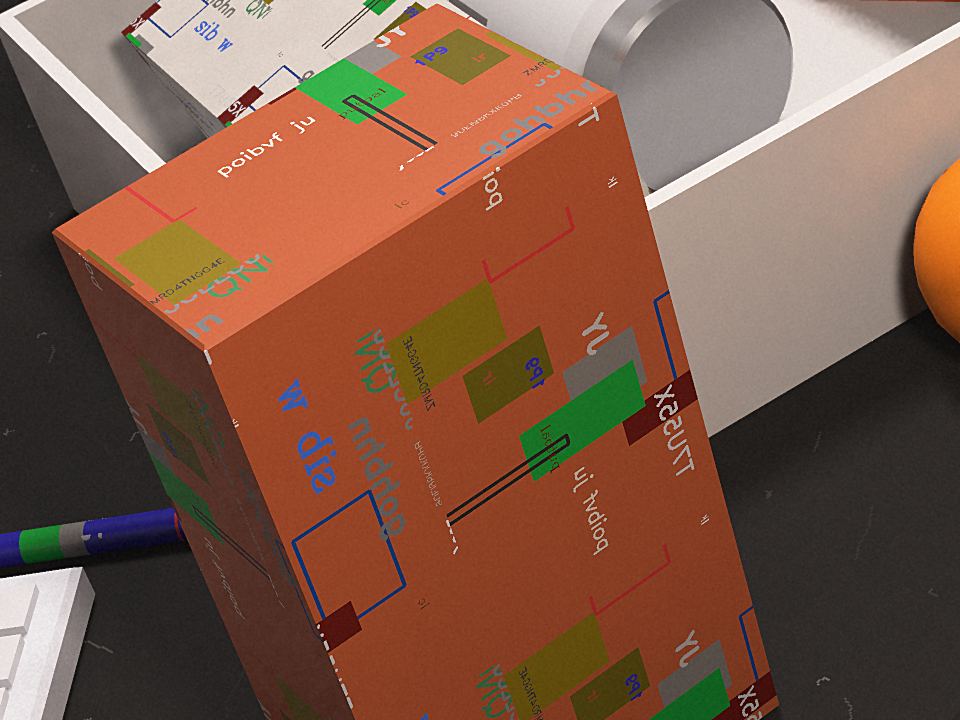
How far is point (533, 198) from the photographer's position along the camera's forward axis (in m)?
0.487

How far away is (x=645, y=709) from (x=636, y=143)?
216mm

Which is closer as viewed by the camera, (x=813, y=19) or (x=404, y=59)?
(x=404, y=59)

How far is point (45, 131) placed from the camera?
822 millimetres

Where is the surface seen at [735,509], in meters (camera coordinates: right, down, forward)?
(0.065, 0.038, 0.648)

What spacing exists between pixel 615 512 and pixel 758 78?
0.241 metres

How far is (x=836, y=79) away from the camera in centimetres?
78.6

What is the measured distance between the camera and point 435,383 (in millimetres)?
491

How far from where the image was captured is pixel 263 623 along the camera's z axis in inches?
21.07

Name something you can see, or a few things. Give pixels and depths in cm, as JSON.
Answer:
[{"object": "box", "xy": [429, 397], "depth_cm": 49.2}]

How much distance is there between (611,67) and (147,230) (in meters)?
0.250

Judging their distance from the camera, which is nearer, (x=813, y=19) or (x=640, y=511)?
(x=640, y=511)

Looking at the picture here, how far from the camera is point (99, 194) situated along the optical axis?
79.2cm

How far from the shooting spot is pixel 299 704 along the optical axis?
21.60 inches

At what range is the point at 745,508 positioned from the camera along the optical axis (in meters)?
0.647

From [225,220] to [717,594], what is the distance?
0.148 m

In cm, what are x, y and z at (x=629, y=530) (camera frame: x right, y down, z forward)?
(3.2, 3.6, 53.8)

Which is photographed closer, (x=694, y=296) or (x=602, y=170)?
(x=602, y=170)
